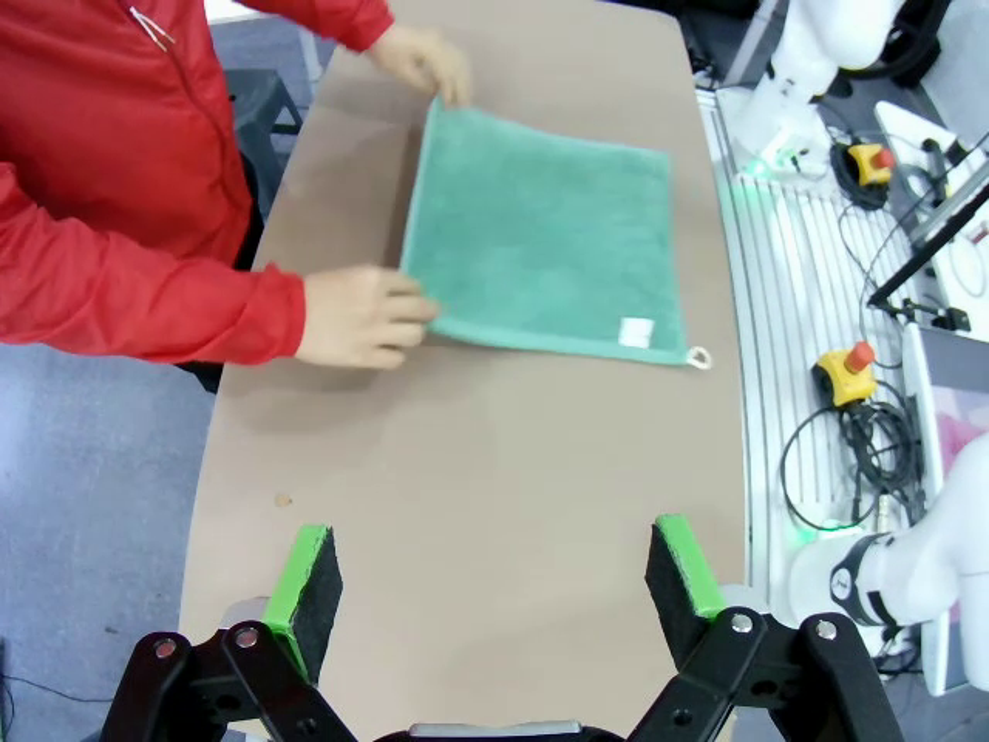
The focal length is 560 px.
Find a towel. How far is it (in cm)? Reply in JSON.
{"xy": [540, 232], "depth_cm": 67.4}
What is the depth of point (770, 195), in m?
0.91
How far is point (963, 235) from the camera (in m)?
0.88
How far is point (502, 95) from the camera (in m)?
0.77
